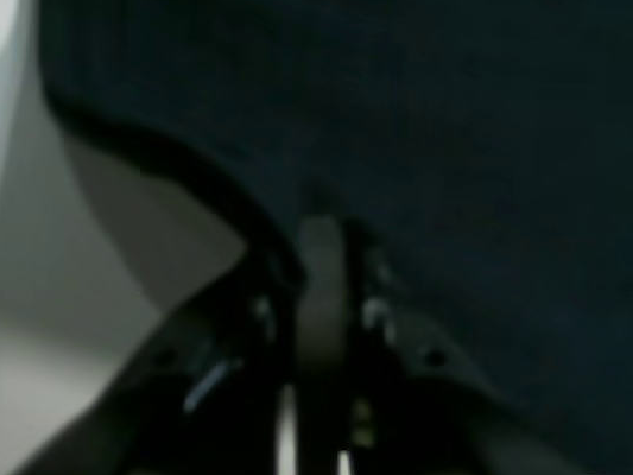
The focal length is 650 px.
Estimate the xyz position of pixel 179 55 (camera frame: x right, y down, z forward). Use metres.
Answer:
(-0.034, -0.045, 0.161)

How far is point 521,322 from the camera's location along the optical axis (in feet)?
0.612

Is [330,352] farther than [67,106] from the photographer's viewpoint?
No

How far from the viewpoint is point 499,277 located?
186mm

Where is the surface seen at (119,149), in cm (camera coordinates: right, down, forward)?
(-4.9, -2.2, 16.1)

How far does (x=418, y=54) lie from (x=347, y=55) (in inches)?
0.88

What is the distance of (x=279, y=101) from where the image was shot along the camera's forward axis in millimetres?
169

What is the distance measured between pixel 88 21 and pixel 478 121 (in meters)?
0.108

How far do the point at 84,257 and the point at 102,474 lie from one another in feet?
0.345

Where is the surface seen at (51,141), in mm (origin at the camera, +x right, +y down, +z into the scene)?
(-66, -24, 162)

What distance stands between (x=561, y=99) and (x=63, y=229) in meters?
0.149

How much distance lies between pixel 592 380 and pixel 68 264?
152mm

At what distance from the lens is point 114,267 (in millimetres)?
162

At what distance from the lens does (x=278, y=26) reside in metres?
0.171

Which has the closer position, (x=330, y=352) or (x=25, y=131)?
(x=330, y=352)

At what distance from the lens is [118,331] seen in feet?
0.527

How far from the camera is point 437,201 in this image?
0.182 meters

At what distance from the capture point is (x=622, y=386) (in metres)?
0.195

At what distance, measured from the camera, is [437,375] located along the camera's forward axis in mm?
80

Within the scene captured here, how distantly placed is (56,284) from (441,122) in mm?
112
